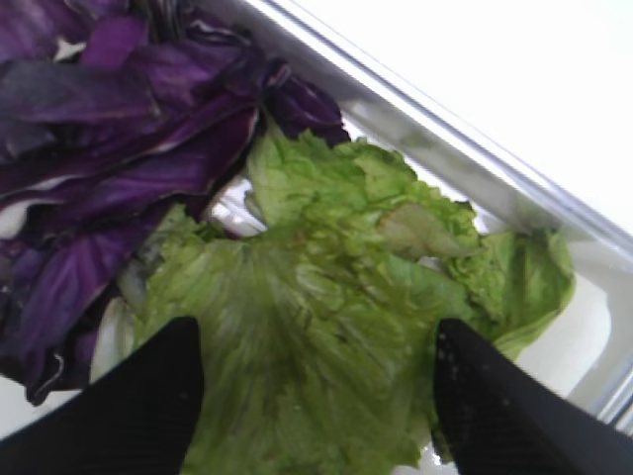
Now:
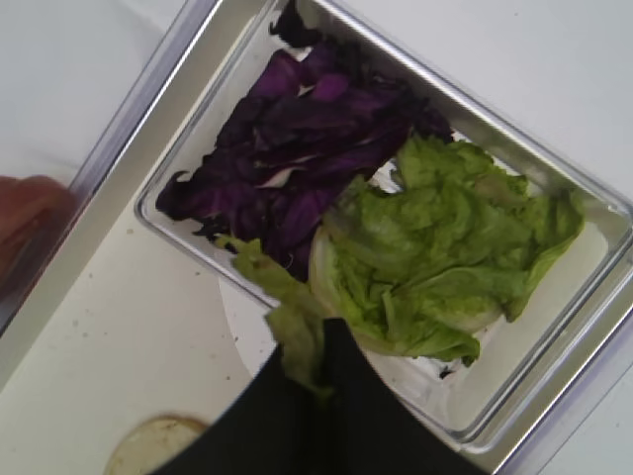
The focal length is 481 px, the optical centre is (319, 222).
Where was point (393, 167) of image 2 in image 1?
[248, 187]
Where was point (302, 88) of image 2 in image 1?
[64, 46]
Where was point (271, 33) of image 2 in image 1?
out of view
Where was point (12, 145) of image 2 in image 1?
out of view
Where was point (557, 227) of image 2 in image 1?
[526, 289]
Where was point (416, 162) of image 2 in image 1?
[281, 180]
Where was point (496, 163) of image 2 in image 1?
[421, 178]
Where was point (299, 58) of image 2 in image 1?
out of view
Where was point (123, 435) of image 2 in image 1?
out of view
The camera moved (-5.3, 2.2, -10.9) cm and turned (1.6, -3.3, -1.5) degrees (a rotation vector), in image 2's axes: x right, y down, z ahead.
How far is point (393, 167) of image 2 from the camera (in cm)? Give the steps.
Same point in image 1: (248, 187)
Lens distortion: small
Corrected for the turn = (248, 187) rotated by (-1.6, 3.3, 1.5) degrees = (277, 199)
Parallax in x = 277 - 393 = -116 px
Pixels from centre = 277 - 319 = -42 px
Depth = (focal length * move right - pixels from centre * move ahead) / parallax = (481 * (-5.3) - (-42) * (-10.9)) / (-116) = (-2549.3 - 457.8) / (-116) = -3007.1 / (-116) = 25.9 cm
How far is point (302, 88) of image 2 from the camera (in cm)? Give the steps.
Same point in image 1: (64, 46)
Lens distortion: small
Corrected for the turn = (64, 46) rotated by (-1.6, 3.3, 1.5) degrees = (105, 60)
Parallax in x = 105 - 302 = -197 px
Pixels from centre = 105 - 319 = -214 px
Depth = (focal length * move right - pixels from centre * move ahead) / parallax = (481 * (-5.3) - (-214) * (-10.9)) / (-197) = (-2549.3 - 2332.6) / (-197) = -4881.9 / (-197) = 24.8 cm
